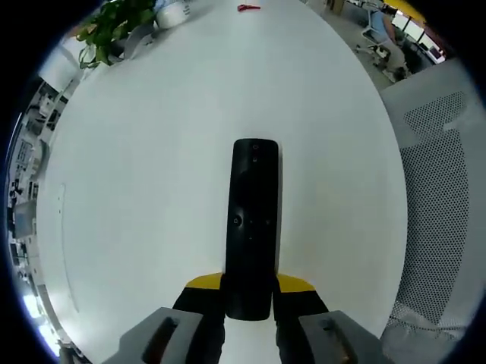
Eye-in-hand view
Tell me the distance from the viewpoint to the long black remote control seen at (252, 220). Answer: 4.4 inches.
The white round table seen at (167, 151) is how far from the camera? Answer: 5.8 inches.
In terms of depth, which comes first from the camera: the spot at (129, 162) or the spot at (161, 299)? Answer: The spot at (161, 299).
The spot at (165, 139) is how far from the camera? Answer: 5.9 inches.
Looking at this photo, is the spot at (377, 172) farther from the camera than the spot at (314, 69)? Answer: No.
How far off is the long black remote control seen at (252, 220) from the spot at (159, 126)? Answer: 6.0 inches.
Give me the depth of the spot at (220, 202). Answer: 5.4 inches.
